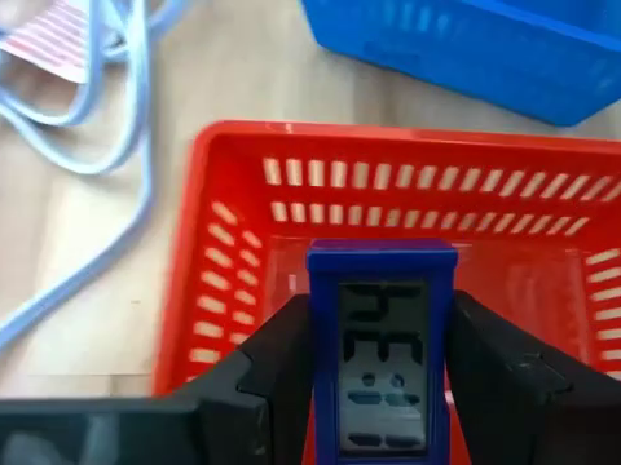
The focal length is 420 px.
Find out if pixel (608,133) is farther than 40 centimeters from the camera no
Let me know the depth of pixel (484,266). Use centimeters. It's 15.9 centimeters away.
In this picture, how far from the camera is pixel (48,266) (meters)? It's roughly 0.167 meters from the lens.
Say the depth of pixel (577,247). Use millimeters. Close to 157 millimeters.
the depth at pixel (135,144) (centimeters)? Around 17.0 centimeters.
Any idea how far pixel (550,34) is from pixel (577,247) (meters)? roughly 0.080 meters
